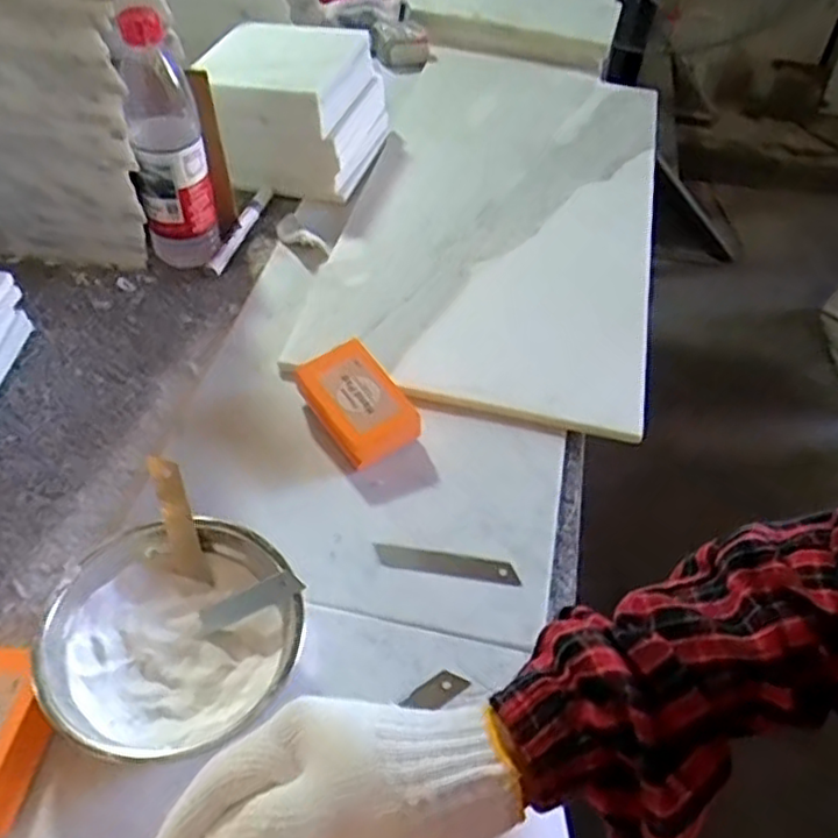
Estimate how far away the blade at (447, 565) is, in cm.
54.4
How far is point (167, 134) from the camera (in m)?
0.662
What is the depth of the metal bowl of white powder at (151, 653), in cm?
47.2
